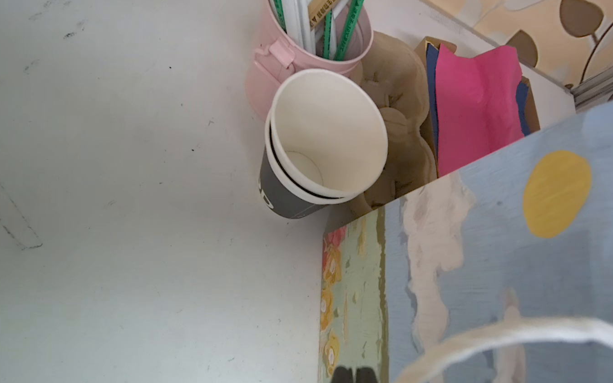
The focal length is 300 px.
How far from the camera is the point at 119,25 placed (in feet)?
1.071

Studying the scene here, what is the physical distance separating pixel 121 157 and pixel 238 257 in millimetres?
126

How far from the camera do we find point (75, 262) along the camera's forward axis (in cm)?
26.0

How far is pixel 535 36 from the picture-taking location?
0.539 metres

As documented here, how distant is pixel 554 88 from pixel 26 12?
79.2 cm

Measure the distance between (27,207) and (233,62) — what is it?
0.691 ft

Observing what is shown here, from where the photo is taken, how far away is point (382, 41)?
1.146 feet

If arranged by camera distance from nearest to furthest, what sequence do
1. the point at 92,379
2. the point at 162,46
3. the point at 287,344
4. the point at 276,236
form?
the point at 92,379 → the point at 287,344 → the point at 276,236 → the point at 162,46

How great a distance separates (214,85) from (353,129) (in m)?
0.168

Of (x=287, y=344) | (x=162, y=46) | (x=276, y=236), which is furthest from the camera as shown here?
(x=162, y=46)

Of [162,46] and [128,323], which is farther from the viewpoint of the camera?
[162,46]

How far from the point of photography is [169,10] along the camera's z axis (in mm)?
346

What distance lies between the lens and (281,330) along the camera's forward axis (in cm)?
28.5

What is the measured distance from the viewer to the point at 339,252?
0.912 ft

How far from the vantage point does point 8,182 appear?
265mm

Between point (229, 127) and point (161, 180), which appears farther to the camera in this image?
point (229, 127)

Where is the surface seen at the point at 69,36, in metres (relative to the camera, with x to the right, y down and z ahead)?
(-0.200, -0.124, 0.310)

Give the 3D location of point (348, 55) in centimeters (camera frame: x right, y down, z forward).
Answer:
(4.4, -12.4, 30.3)

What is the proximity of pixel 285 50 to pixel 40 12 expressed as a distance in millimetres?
220

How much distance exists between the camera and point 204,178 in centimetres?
30.6

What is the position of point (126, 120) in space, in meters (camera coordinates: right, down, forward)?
(-0.154, -0.057, 0.303)

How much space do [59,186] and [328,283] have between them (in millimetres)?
230
